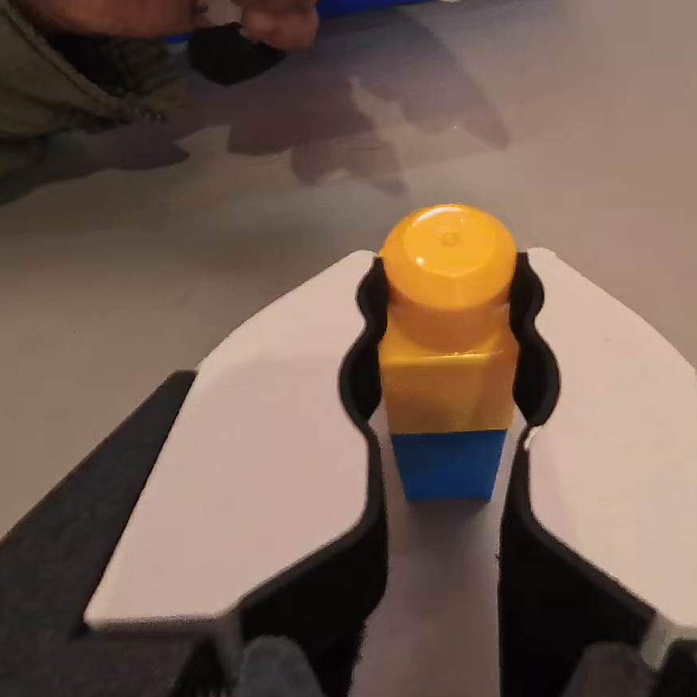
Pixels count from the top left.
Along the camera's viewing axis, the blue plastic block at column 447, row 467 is 0.190 m out.
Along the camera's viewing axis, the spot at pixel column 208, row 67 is 0.279 m out.
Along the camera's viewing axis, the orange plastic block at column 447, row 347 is 0.132 m out.
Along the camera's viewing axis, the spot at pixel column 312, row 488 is 0.078 m out.
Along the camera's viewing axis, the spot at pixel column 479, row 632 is 0.214 m out.
